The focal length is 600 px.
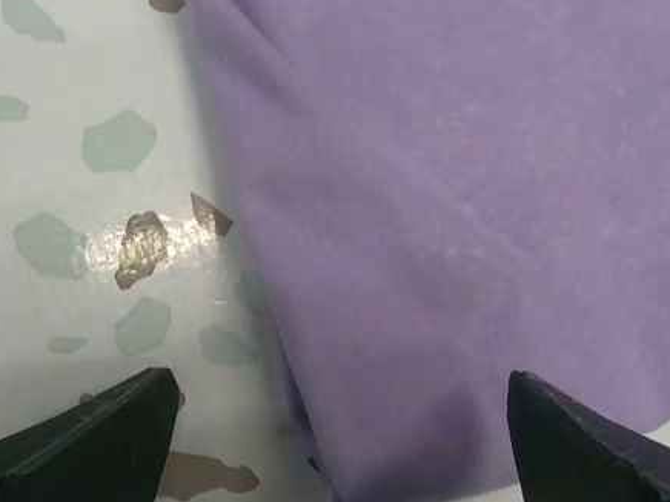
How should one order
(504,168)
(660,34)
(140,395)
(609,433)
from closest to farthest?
(609,433), (140,395), (504,168), (660,34)

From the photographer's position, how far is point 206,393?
6.17 inches

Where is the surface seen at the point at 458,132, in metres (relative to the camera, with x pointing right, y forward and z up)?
(0.041, 0.197, 0.039)

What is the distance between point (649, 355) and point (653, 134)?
8.9 centimetres

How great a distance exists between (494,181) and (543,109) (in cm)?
3.6

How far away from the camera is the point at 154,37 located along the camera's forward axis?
16.5 centimetres

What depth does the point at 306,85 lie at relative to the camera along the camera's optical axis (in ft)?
0.580

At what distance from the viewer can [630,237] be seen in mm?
215

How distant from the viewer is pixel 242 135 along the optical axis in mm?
164

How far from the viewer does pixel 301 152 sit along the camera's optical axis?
0.565 ft

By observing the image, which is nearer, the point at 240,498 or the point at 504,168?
the point at 240,498

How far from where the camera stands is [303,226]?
0.166 metres

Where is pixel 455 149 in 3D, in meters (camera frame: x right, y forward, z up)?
(0.039, 0.195, 0.033)

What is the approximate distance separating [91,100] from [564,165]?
0.154m

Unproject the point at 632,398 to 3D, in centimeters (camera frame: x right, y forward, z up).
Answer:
(10.1, 19.4, -5.0)

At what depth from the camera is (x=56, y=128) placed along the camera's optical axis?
153 mm

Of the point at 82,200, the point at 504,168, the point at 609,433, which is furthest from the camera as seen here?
the point at 504,168

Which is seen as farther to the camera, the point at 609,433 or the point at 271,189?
the point at 271,189

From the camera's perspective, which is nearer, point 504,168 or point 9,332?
point 9,332

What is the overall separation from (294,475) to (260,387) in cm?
2.6

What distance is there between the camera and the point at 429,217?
0.606 ft

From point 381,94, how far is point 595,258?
0.095 meters

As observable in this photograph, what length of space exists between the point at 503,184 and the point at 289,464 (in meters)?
0.113
